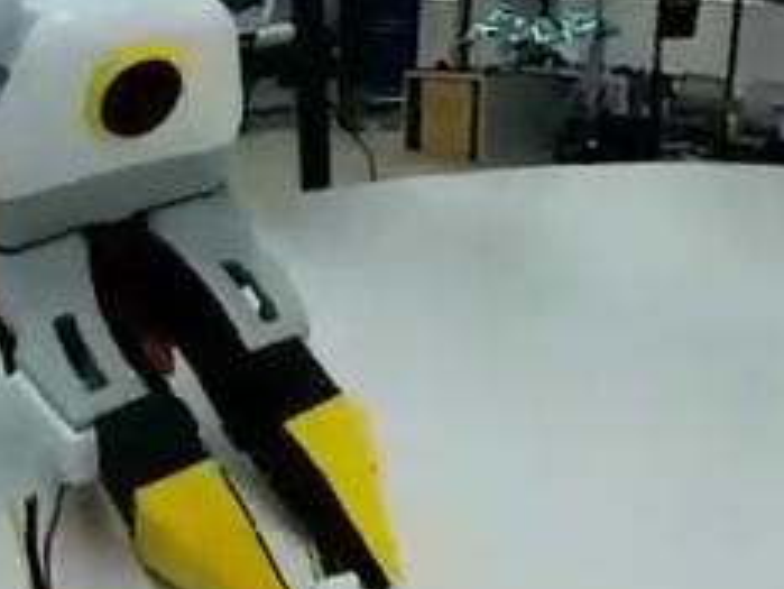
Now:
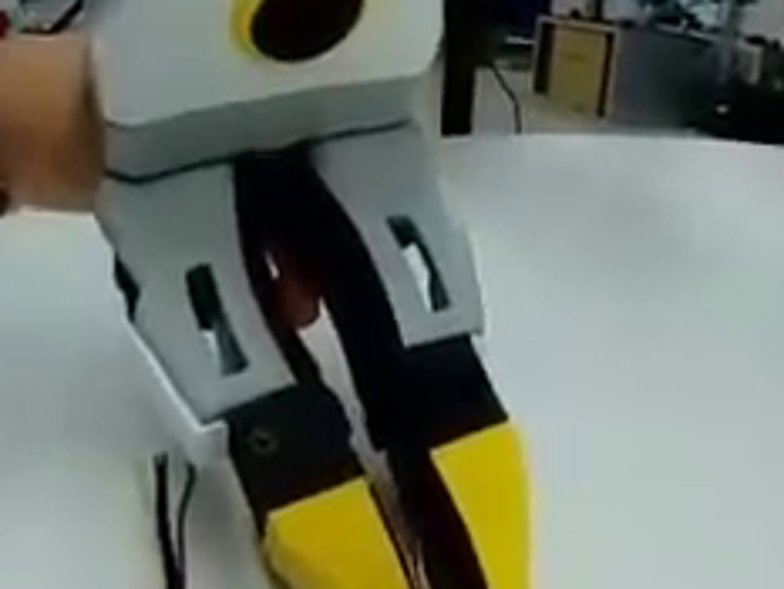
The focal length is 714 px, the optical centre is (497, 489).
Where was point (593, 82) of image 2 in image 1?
[463, 131]
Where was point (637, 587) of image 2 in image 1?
[481, 548]
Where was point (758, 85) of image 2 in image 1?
[627, 115]
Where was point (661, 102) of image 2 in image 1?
[532, 143]
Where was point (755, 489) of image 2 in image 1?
[599, 452]
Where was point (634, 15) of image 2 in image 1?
[498, 60]
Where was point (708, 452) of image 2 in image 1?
[551, 426]
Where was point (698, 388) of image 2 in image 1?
[542, 374]
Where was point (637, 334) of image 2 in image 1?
[483, 336]
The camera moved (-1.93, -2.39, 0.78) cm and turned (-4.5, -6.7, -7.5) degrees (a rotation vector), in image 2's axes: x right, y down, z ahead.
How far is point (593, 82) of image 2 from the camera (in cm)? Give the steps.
Match in image 1: (463, 131)
Lens distortion: too large to triangulate
Estimated depth ≈ 435.5 cm
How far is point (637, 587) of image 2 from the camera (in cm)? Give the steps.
Match in image 1: (481, 548)
Lens distortion: small
With the camera's turn undone = (481, 548) rotated by (4.5, 6.7, 7.5) degrees = (560, 495)
Parallax in y = 495 - 587 = -92 px
Pixels from centre = 495 - 489 = 6 px
Depth = (focal length × move down - pixels from centre × move ahead) / parallax = (714 × (-2.39) - 6 × 0.78) / (-92) = (-1706.46 - 4.68) / (-92) = -1711.14 / (-92) = 18.6 cm
